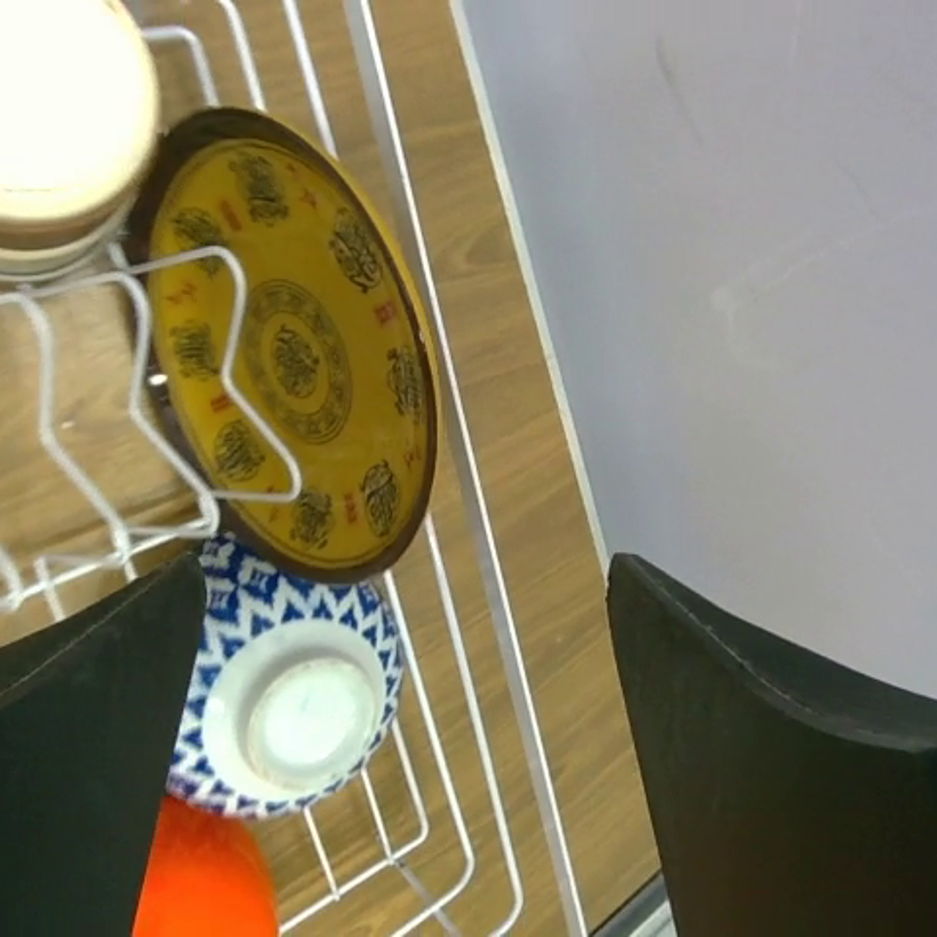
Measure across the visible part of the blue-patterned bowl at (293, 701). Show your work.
Real size ≈ 8.9 cm
Edges: (272, 815), (306, 579)
Size in pixels = √((306 - 272)² + (815 - 579)²) = 238 px
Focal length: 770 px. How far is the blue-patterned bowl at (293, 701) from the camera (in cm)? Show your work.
Distance from the camera = focal length × real size / size in pixels = 770 × 8.9 / 238 = 28.8 cm
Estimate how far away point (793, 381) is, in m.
0.328
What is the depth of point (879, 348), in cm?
29.1
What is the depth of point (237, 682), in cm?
26.1
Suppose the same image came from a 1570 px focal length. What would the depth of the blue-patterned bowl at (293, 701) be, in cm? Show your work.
Distance from the camera = focal length × real size / size in pixels = 1570 × 8.9 / 238 = 58.7 cm
